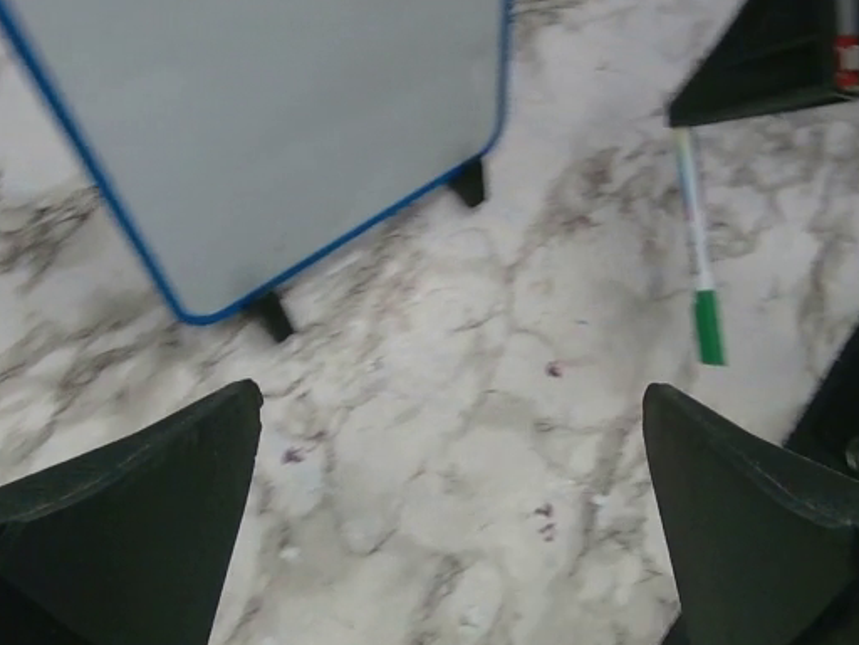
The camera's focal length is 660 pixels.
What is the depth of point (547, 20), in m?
0.470
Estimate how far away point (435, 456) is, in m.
0.348
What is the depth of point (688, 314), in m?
0.423
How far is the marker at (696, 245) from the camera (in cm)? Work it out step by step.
Actual span ≈ 12.5 cm
Opposite edges: (681, 128), (713, 364)
Span in pixels = √((713 - 681)² + (364 - 128)²) = 238 px
Depth = focal length × actual span / span in pixels = 660 × 12.5 / 238 = 34.7 cm
